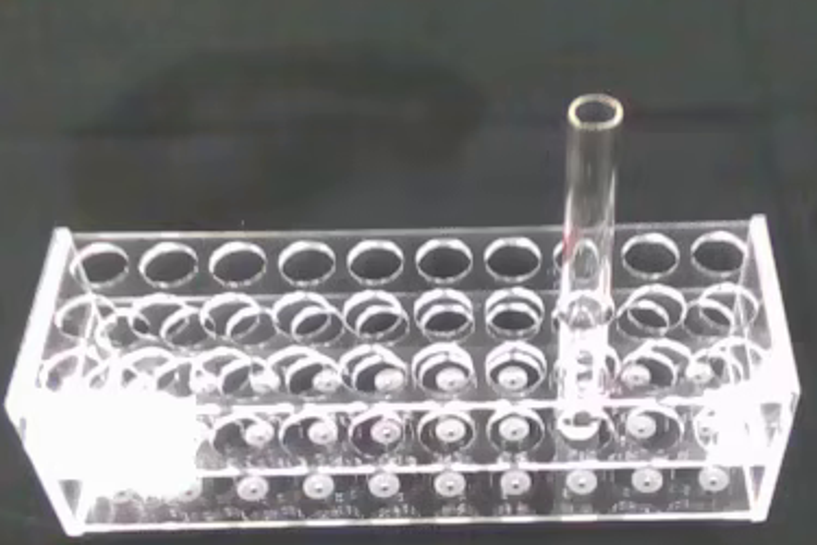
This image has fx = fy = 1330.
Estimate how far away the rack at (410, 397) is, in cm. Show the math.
True size ≈ 25.0 cm
Edges: (27, 322), (781, 305)
Apparent size = √((781 - 27)² + (322 - 305)²) = 754 px
Distance from the camera = focal length · true size / apparent size = 1330 · 25.0 / 754 = 44.1 cm
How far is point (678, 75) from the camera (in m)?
0.63
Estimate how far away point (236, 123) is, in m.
0.61
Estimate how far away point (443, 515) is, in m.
0.47
